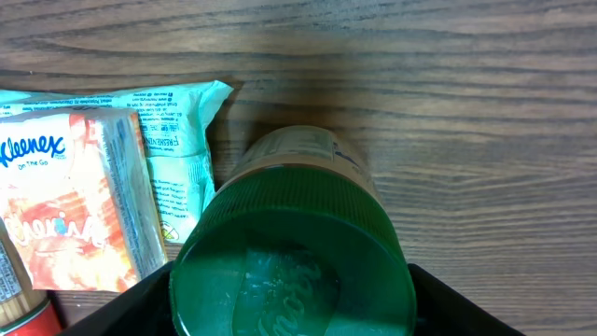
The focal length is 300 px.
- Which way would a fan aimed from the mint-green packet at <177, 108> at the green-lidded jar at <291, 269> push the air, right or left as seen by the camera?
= right
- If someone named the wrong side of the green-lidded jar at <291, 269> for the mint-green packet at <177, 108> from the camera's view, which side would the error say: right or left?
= right
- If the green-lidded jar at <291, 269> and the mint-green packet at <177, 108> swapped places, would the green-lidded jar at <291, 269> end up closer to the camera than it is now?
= no
